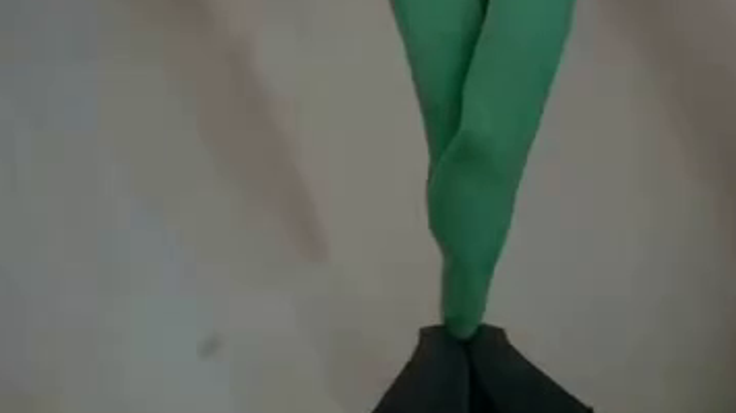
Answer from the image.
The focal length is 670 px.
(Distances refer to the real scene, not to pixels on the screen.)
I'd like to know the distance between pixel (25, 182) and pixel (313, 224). Close to 9.1 cm.
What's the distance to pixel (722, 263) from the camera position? Looks like 19.2 cm.
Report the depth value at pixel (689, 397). The camera is 18.6 cm from pixel (689, 397).
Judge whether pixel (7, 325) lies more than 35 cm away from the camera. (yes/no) no
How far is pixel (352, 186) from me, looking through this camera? Depth: 20.5 cm.
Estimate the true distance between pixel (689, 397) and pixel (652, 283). Best guess: 3.4 cm.
